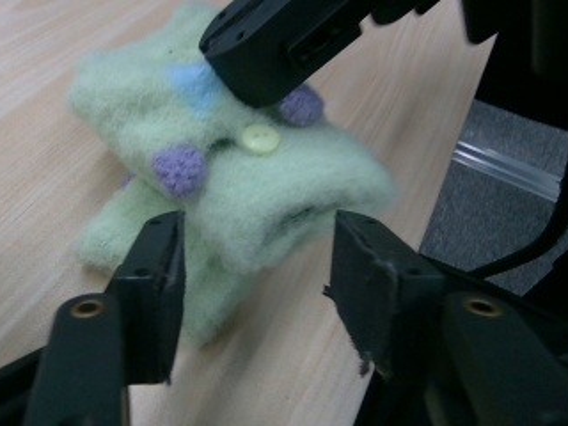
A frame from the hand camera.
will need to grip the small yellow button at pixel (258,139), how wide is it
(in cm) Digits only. 1.2
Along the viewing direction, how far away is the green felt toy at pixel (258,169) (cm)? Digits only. 11.4
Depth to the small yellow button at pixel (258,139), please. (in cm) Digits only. 11.6
